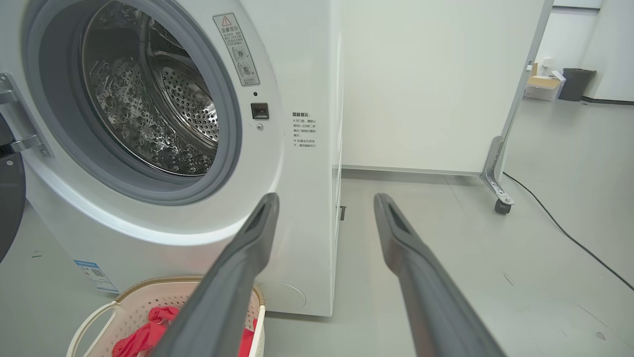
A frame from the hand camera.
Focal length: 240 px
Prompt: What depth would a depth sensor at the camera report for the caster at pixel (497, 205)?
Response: 0.780 metres

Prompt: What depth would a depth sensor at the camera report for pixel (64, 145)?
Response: 0.350 metres

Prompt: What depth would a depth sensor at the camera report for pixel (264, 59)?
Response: 0.255 metres

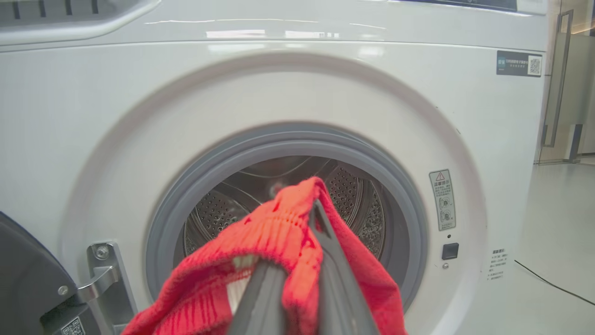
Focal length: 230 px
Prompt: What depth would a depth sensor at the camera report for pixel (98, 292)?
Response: 0.188 metres

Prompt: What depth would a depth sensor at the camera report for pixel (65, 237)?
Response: 0.184 metres

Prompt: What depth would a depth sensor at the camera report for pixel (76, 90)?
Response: 0.157 metres

